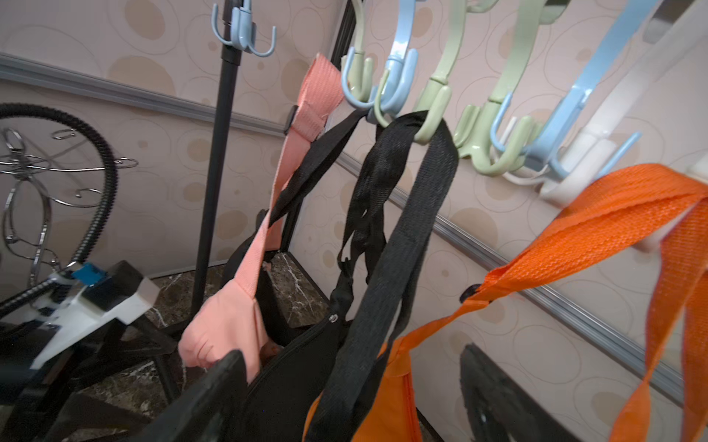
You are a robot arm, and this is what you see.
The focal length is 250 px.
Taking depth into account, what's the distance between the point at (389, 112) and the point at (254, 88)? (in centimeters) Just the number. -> 56.3
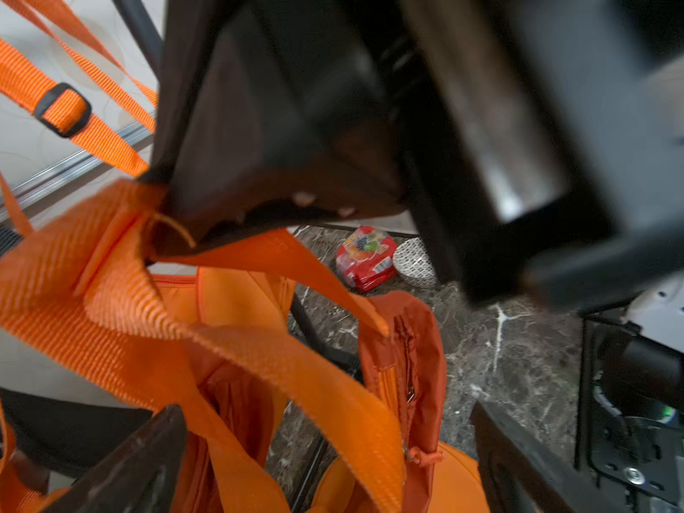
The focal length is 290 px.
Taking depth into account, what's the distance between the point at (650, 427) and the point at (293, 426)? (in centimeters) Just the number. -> 47.3
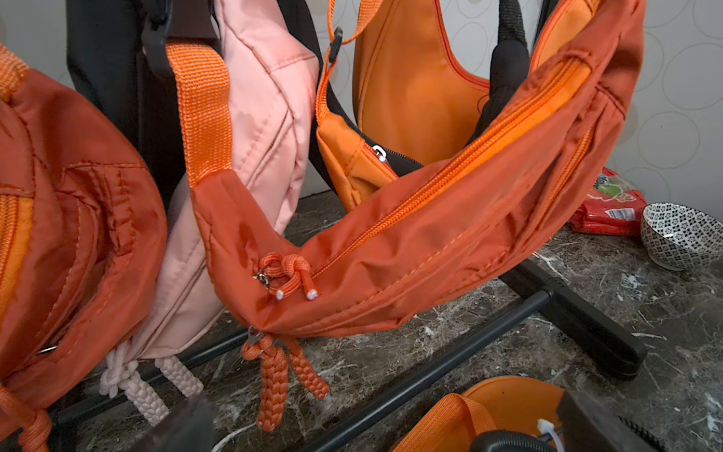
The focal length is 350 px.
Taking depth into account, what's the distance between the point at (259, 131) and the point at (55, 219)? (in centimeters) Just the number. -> 10.1
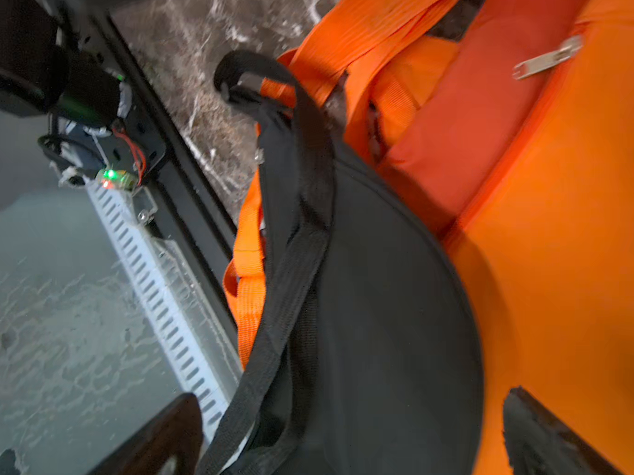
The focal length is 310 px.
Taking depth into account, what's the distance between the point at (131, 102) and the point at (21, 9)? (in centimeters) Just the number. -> 10.2
